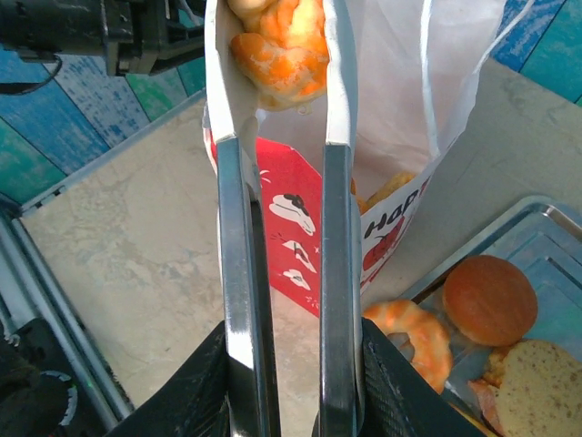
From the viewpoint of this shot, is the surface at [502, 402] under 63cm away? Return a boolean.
True
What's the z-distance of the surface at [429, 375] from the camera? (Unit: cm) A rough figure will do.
35cm.
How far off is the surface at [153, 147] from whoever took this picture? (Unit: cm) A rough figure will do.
54cm.
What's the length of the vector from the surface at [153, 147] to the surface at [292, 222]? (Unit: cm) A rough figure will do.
36cm.
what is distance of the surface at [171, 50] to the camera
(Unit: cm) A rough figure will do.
21cm.
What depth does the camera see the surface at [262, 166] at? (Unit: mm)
213mm.
